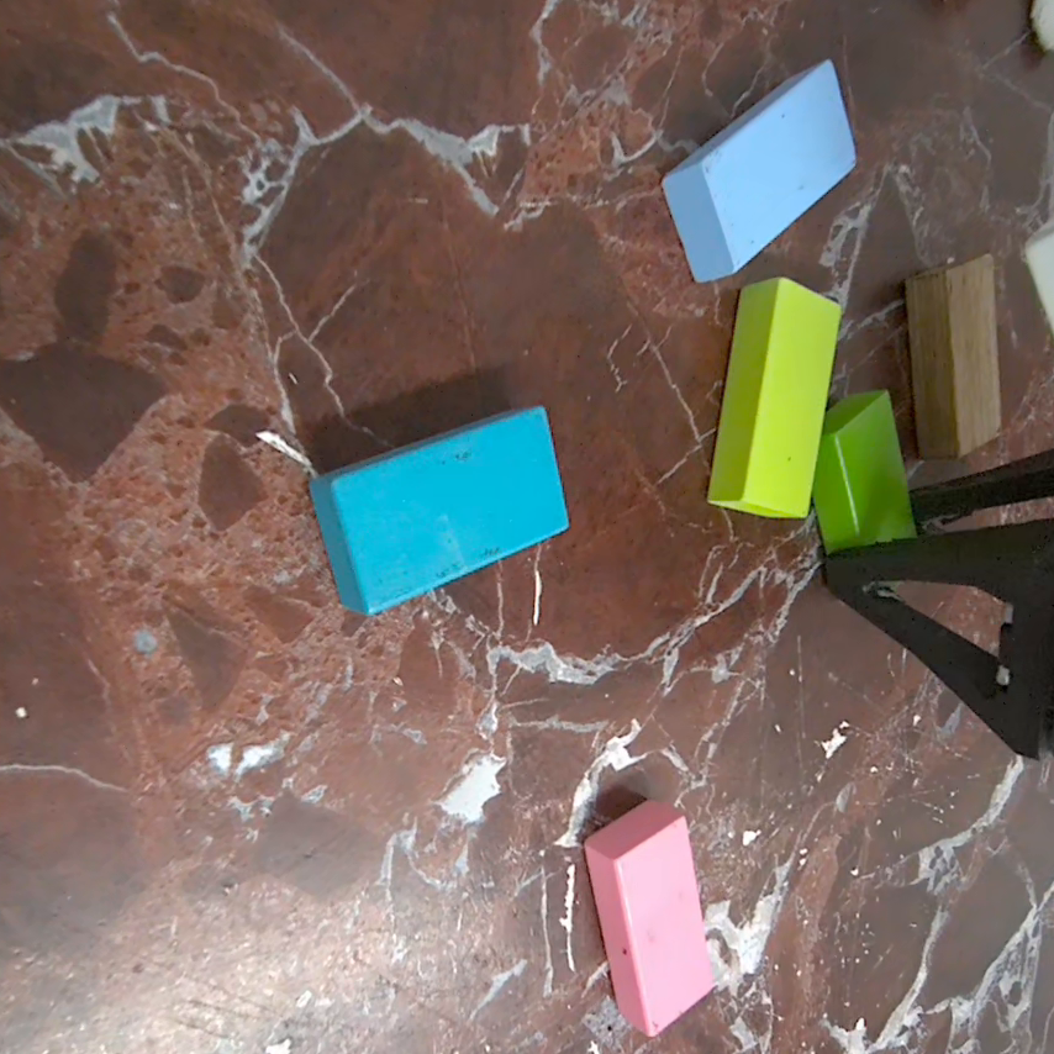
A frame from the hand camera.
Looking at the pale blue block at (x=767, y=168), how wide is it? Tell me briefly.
Best guess: 32 millimetres.
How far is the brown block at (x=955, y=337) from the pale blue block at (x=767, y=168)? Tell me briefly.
Close to 107 millimetres.
